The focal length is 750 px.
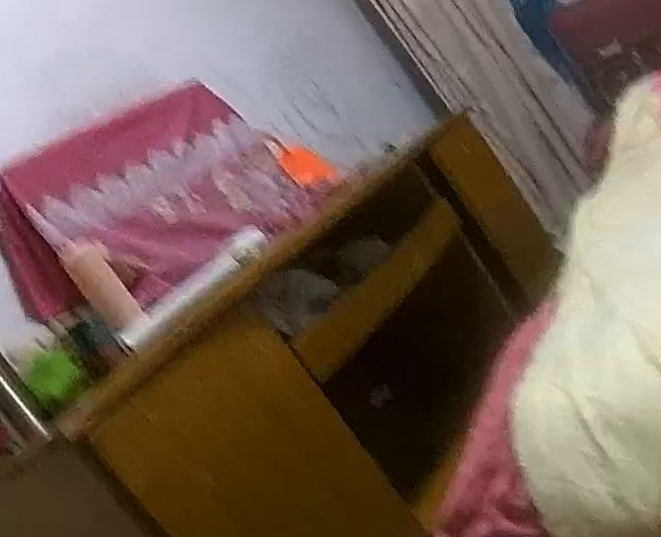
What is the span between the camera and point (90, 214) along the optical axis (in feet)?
4.502

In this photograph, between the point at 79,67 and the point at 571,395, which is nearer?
the point at 571,395

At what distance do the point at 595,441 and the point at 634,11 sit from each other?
233.8 cm

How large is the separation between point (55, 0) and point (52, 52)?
20.1 centimetres

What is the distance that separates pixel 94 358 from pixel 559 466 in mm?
699

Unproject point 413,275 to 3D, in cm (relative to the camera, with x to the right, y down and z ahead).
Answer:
(14.1, 1.0, 130.1)

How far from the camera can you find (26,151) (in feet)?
4.870

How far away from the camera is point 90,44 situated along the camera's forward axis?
5.803 feet

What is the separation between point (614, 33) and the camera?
2432 mm

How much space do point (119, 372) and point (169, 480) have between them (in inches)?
5.60

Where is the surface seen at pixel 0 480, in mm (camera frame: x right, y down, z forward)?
(-449, 268, 924)

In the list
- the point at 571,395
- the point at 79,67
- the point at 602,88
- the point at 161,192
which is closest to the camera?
the point at 571,395

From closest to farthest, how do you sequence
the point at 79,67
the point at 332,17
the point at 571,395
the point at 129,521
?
the point at 571,395 → the point at 129,521 → the point at 79,67 → the point at 332,17

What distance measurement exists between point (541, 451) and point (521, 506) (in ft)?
0.151

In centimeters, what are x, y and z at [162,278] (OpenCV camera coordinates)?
(-30.2, 1.1, 134.9)

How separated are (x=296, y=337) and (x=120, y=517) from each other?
1.255 ft

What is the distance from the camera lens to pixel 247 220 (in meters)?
1.624

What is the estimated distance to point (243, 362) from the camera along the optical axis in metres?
0.987

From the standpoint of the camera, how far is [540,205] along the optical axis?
2626 millimetres

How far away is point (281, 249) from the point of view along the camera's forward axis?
108.4 centimetres

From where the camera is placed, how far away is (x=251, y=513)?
89.0 cm

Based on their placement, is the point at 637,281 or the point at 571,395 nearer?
the point at 571,395

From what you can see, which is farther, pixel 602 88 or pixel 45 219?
pixel 602 88
